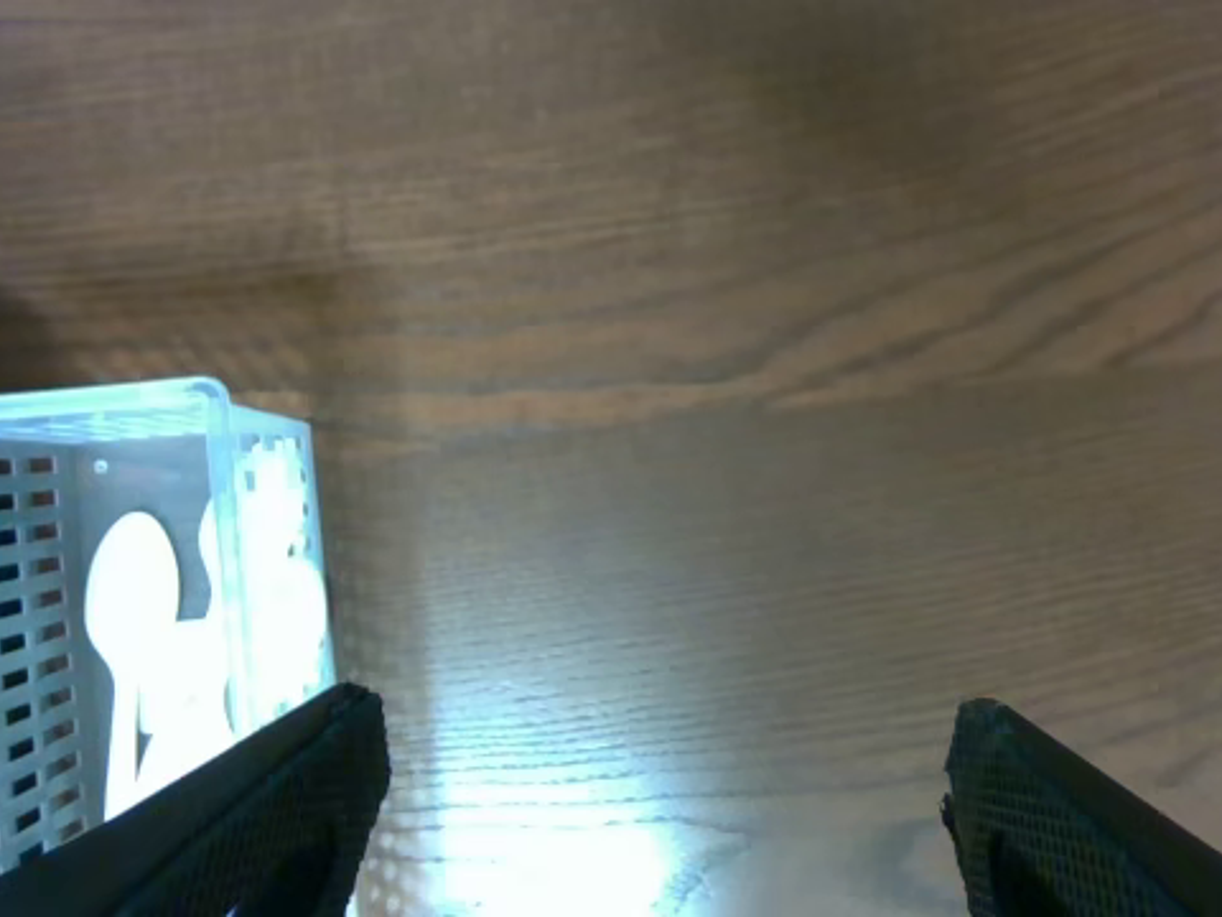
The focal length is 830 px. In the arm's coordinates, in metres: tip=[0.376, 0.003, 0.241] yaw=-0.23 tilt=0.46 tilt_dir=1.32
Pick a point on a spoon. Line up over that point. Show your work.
Spoon: pixel (128, 612)
Where the gripper would land: (660, 554)
Error right in the picture ≈ -0.222 m
Error up in the picture ≈ -0.024 m
Picture right, in the arm's axes = (cos(yaw), sin(yaw)) = (cos(-0.23), sin(-0.23)) = (0.974, -0.228)
Picture up, in the arm's axes = (-sin(yaw), cos(yaw)) = (0.228, 0.974)
Move = error right · picture right + error up · picture up = -0.222 · (0.974, -0.228) + (-0.024) · (0.228, 0.974) = (-0.222, 0.027) m
New position = tip + move = (0.376, 0.003) + (-0.222, 0.027) = (0.154, 0.030) m
Length of the move = √((-0.222)² + 0.027²) = 0.224 m
Lined up before the move (within 0.02 m)? 0.224 ≥ 0.02, so no
